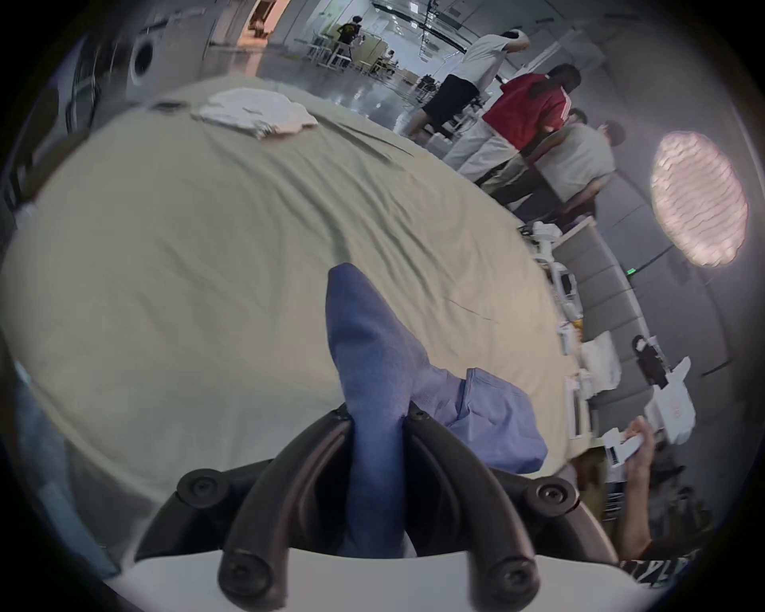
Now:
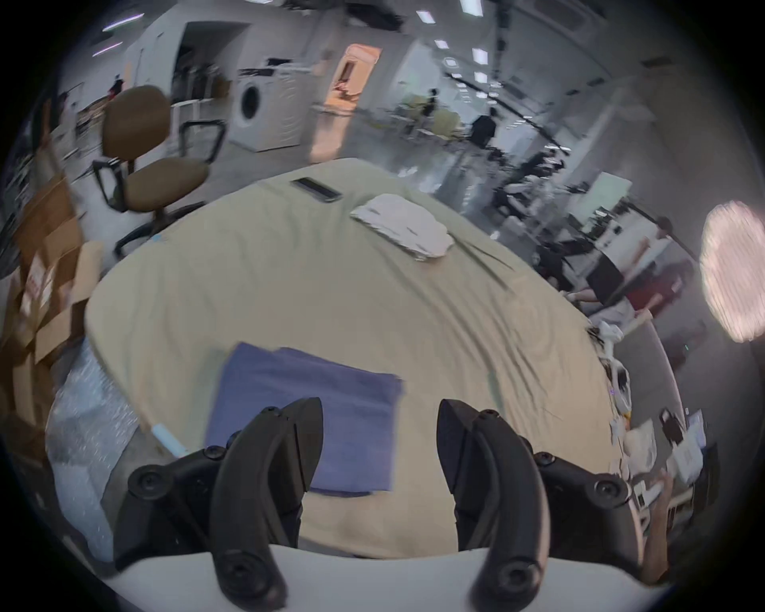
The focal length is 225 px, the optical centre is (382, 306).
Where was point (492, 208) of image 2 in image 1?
[417, 129]
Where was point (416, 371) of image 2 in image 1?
[203, 241]
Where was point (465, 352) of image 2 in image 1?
[293, 217]
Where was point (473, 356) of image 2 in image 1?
[307, 222]
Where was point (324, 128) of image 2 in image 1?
[236, 68]
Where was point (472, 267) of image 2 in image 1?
[342, 144]
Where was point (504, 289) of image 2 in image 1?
[386, 164]
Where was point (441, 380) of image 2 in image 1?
[239, 250]
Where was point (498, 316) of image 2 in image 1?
[368, 186]
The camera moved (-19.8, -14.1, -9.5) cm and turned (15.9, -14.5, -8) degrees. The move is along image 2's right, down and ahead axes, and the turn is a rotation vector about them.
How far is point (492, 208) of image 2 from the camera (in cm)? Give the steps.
In image 1: (417, 129)
Lens distortion: too large to triangulate
Depth ~ 321.6 cm
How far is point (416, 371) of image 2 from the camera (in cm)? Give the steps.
In image 1: (203, 241)
Lens distortion: too large to triangulate
Depth ~ 35.8 cm
